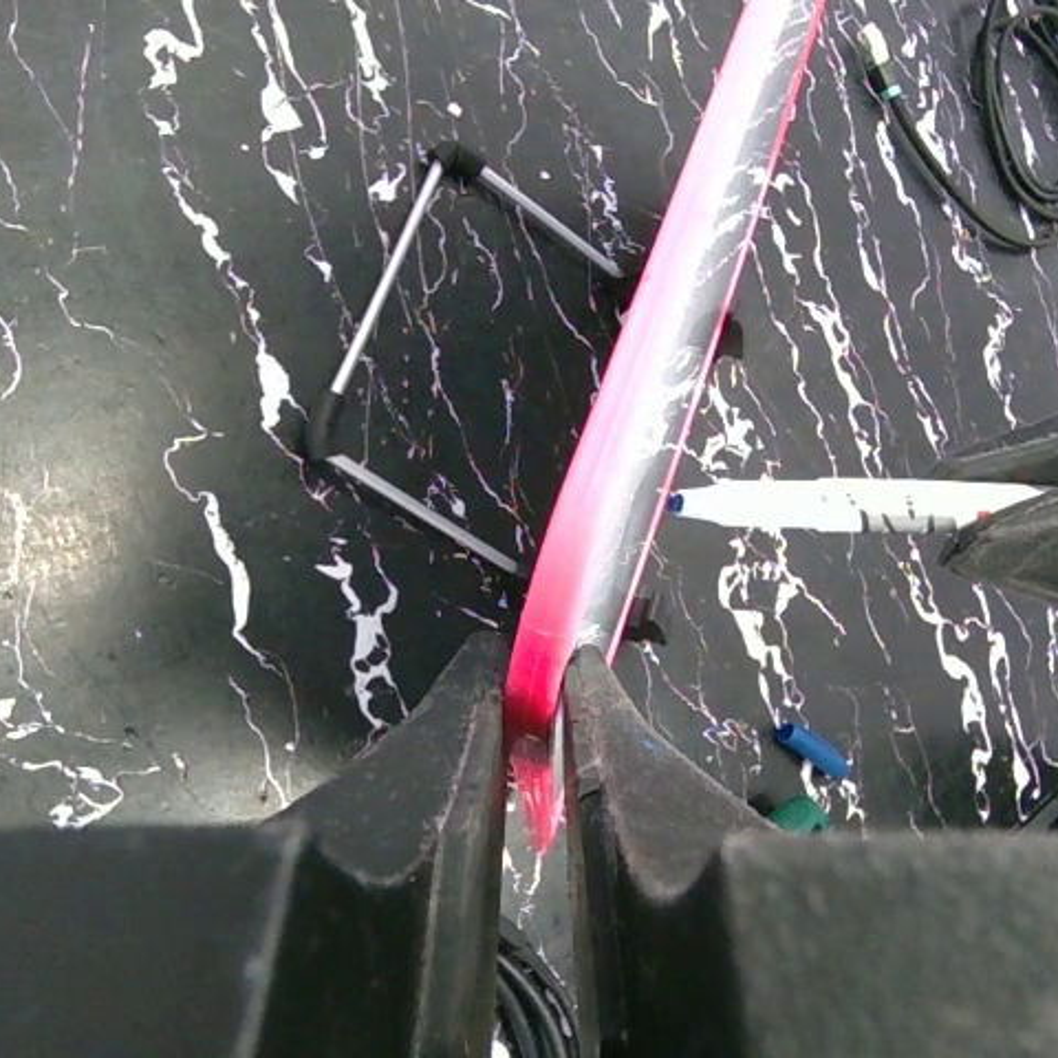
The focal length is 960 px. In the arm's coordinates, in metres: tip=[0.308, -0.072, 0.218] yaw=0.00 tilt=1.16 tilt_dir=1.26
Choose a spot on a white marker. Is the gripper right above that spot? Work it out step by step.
White marker: pixel (840, 505)
Spot straight below the gripper: (191, 685)
Offset right in the image ≈ 0.056 m
Offset up in the image ≈ 0.027 m
Image right, in the arm's axes = (cos(yaw), sin(yaw)) = (cos(0.00), sin(0.00)) = (1.000, 0.000)
Image up, in the arm's axes = (-sin(yaw), cos(yaw)) = (0.000, 1.000)
Move = offset right · image right + offset up · image up = 0.056 · (1.000, 0.000) + 0.027 · (0.000, 1.000) = (0.056, 0.027) m
Goal = tip + move = (0.308, -0.072) + (0.056, 0.027) = (0.364, -0.045) m
Distance to move = √(0.056² + 0.027²) = 0.062 m
Lined up (within 0.02 m)? 0.062 ≥ 0.02, so no
